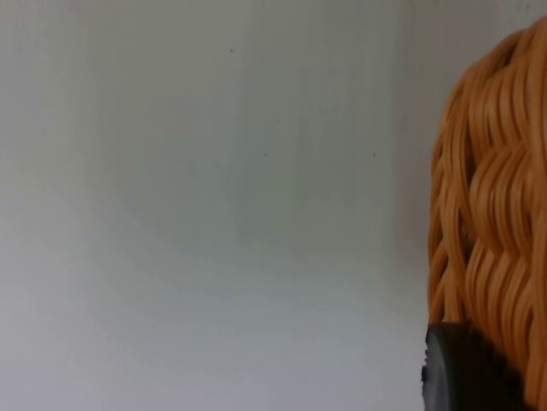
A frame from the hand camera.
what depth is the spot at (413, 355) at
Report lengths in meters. 0.305 m
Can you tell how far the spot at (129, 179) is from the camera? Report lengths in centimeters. 24.5 cm
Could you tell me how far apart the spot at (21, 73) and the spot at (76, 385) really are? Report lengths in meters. 0.144 m
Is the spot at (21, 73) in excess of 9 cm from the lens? yes
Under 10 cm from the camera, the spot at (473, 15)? no
